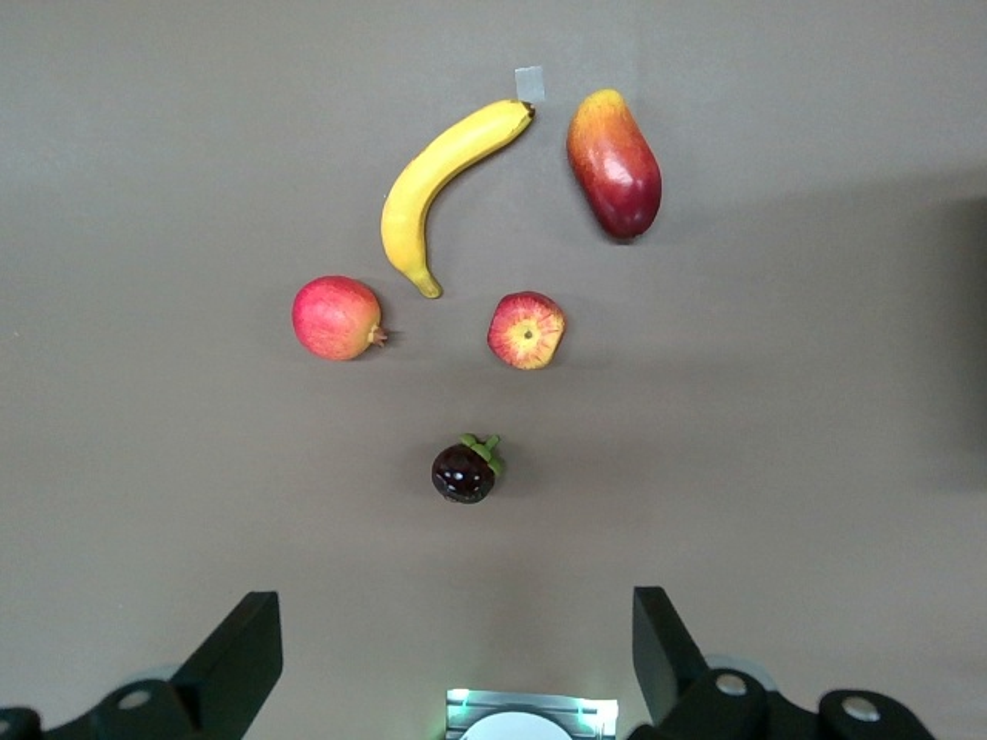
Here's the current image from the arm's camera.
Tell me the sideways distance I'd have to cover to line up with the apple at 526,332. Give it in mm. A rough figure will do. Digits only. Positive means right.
34
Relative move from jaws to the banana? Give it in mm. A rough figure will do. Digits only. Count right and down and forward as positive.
1, -237, 353
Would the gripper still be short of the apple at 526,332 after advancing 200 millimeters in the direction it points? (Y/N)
Y
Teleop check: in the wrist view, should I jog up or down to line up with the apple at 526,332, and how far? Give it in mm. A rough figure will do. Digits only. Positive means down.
-69
